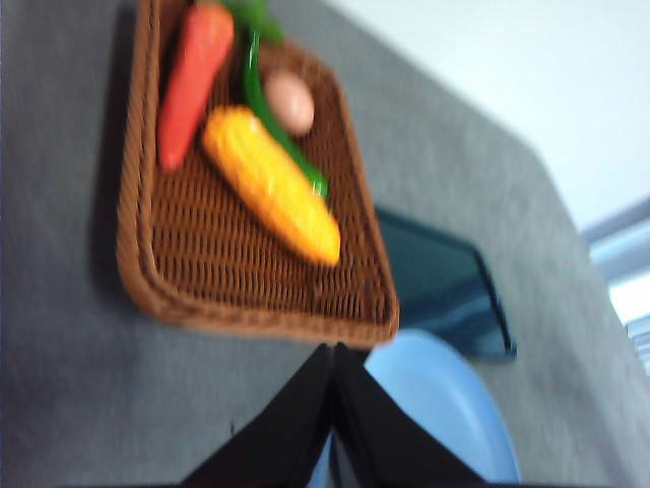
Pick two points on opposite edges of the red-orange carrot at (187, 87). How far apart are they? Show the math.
Real span ≈ 2.9 cm
Edge pixels: (168, 83), (210, 93)
Apparent span = √((210 - 168)² + (93 - 83)²) = 43 px
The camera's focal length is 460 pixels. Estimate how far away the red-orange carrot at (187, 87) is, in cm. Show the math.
Depth = focal length · real span / apparent span = 460 · 2.9 / 43 = 31.0 cm
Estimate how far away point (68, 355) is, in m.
0.237
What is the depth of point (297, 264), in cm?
37.0
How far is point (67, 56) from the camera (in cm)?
32.5
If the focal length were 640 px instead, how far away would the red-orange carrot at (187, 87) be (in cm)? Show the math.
Depth = focal length · real span / apparent span = 640 · 2.9 / 43 = 43.2 cm
